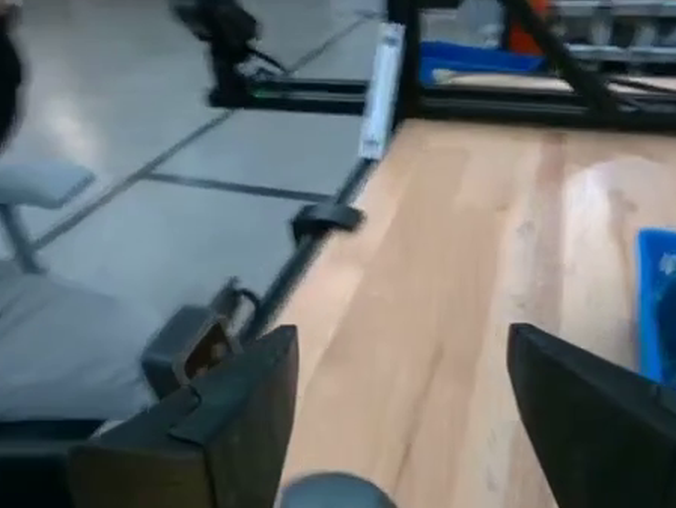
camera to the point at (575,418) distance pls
The camera is 3.0 in from the point at (575,418).
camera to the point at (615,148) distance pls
The camera is 19.2 in from the point at (615,148).
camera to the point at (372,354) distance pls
The camera is 12.0 in from the point at (372,354).
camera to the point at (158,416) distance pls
The camera is 2.6 in from the point at (158,416).
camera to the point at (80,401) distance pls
The camera is 25.3 in from the point at (80,401).
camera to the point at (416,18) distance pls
The camera is 20.7 in from the point at (416,18).
